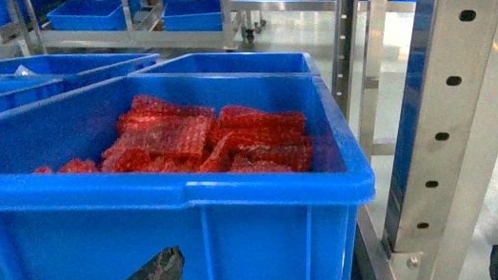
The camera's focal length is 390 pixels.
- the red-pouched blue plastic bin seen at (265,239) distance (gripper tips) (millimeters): 152
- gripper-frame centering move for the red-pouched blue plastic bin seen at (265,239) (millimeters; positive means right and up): [-33, -90]
